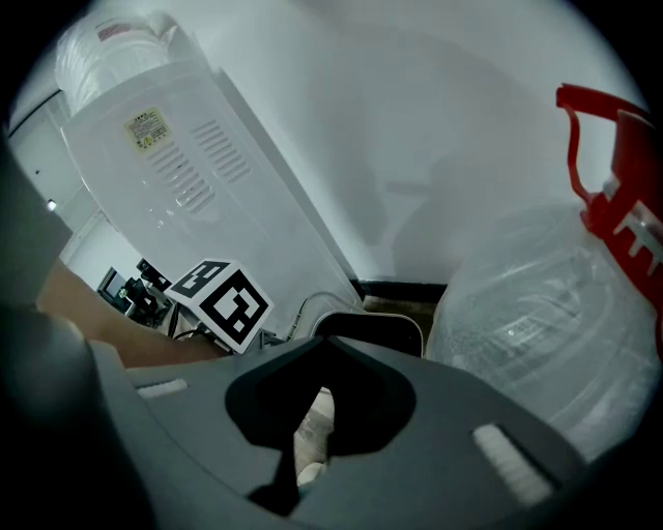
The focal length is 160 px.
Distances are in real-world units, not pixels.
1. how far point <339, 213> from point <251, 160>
roughly 20.9 cm
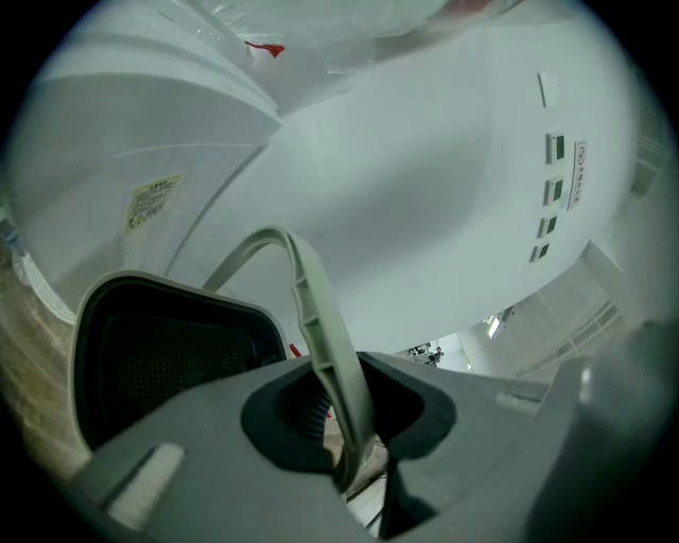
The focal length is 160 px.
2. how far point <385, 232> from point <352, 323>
roughly 35.5 cm
